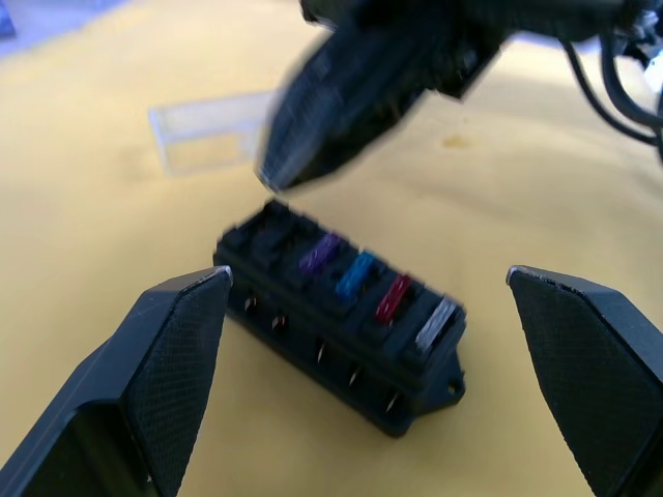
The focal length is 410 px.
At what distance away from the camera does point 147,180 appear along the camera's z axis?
21.5 cm

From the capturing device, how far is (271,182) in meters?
0.12

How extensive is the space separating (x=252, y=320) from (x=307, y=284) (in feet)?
0.10

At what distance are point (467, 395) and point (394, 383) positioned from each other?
3.7 cm

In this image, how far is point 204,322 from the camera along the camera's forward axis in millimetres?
86

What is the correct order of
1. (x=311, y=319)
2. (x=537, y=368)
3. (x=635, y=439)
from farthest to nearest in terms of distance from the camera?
(x=311, y=319), (x=537, y=368), (x=635, y=439)

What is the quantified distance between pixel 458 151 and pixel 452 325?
16.2 centimetres

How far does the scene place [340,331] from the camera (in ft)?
0.43

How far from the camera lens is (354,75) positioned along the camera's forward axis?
11.0 cm

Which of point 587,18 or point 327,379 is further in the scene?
point 327,379

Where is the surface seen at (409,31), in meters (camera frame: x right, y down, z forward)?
(0.022, -0.060, 0.115)

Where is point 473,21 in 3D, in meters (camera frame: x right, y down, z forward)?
(0.044, -0.068, 0.123)

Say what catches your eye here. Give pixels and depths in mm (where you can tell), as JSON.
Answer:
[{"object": "fuse box", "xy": [342, 310], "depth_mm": 131}, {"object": "clear cover", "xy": [207, 130]}]

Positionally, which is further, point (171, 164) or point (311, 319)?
point (171, 164)

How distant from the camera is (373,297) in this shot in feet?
0.45

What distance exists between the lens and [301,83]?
0.12 m

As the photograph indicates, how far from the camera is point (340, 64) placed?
11.3 centimetres
